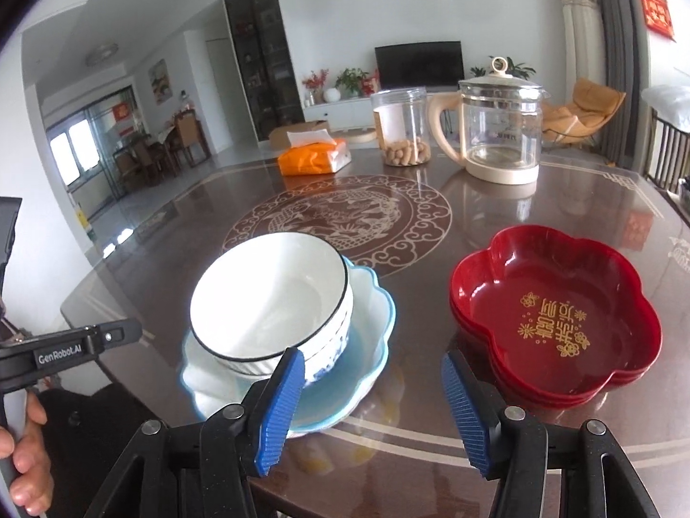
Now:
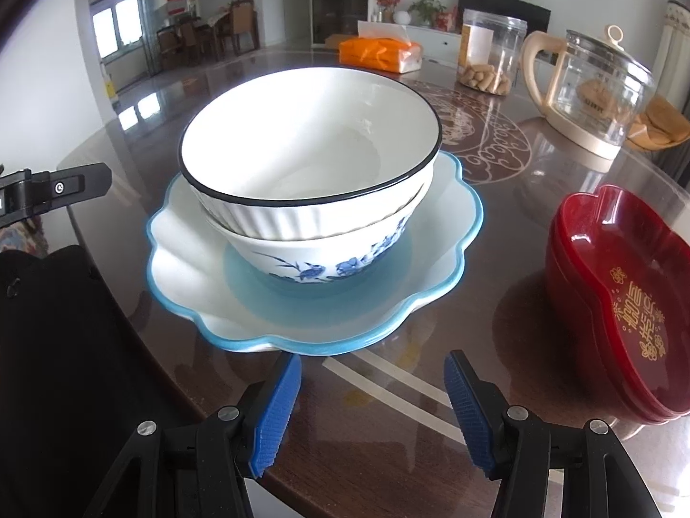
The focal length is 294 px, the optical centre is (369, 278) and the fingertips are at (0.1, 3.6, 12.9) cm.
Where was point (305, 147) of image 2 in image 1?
[270, 299]
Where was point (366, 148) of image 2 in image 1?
[304, 290]
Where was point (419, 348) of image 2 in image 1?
[397, 405]
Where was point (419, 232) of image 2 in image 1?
[364, 328]
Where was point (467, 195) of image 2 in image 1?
[383, 298]
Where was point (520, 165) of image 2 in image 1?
[442, 233]
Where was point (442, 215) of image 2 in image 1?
[372, 315]
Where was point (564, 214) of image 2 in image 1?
[456, 283]
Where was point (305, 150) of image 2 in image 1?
[270, 300]
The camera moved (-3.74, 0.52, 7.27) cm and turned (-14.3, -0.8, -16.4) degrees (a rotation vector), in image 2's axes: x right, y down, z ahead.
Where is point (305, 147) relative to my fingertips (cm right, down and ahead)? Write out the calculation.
In image 1: (270, 299)
Lens distortion: too large to triangulate
Depth by eye: about 15.1 cm
Right of the camera: about -3.6 cm
Down from the camera: about -7.3 cm
From the fingertips = (right, down, depth) - fingertips = (-3.6, -7.3, 15.1) - (0.1, 3.6, 12.9) = (-3.7, -10.9, 2.2) cm
Would closing now pinch that exact spot? no
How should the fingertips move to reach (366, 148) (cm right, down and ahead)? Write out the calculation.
In image 1: (304, 290)
Lens distortion: small
Corrected for the turn = (304, 290) rotated by (14.3, 0.8, 16.4) degrees = (316, 198)
Parallax in x = 316 - 366 = -50 px
Pixels from centre = 316 - 369 = -53 px
Depth = (focal length * move right - pixels from centre * move ahead) / parallax = (294 * (-3.74) - (-53) * 7.27) / (-50) = (-1099.56 - (-385.31)) / (-50) = -714.25 / (-50) = 14.3 cm
Right of the camera: about -0.2 cm
Down from the camera: about -6.8 cm
From the fingertips = (right, down, depth) - fingertips = (-0.2, -6.8, 14.3) - (0.1, 3.6, 12.9) = (-0.3, -10.4, 1.4) cm
Would closing now pinch that exact spot? no
